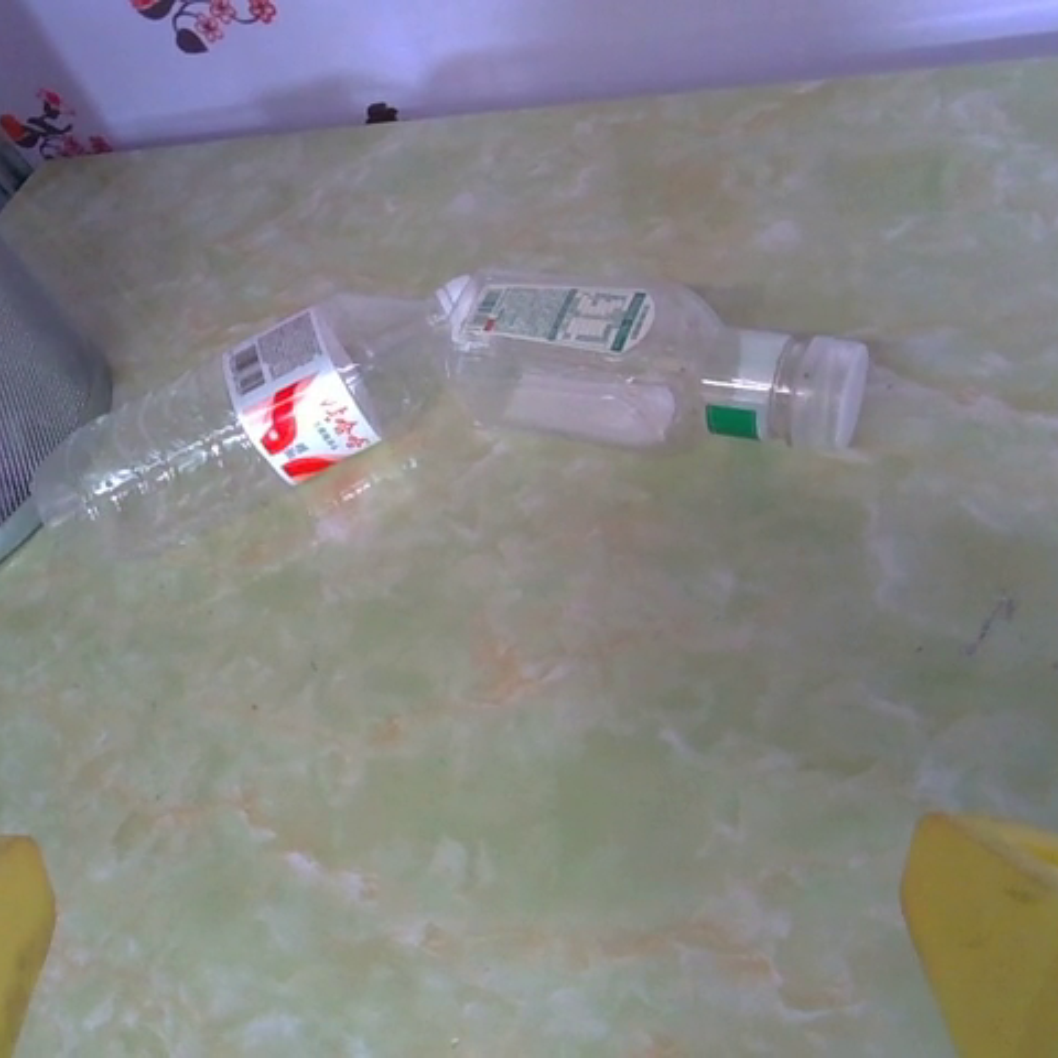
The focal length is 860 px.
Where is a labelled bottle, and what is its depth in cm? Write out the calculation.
Location: (631, 364)
Edge pixels: (452, 349), (863, 383)
Apparent size = √((863 - 452)² + (383 - 349)²) = 412 px
Actual size ≈ 15.8 cm
Depth = focal length · actual size / apparent size = 860 · 15.8 / 412 = 33.0 cm
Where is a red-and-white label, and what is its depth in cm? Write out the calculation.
Location: (303, 417)
Edge pixels: (265, 330), (332, 464)
Apparent size = √((332 - 265)² + (464 - 330)²) = 150 px
Actual size ≈ 6.8 cm
Depth = focal length · actual size / apparent size = 860 · 6.8 / 150 = 39.0 cm
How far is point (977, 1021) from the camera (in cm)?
8.2
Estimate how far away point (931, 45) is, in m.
0.432
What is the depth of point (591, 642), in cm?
32.5
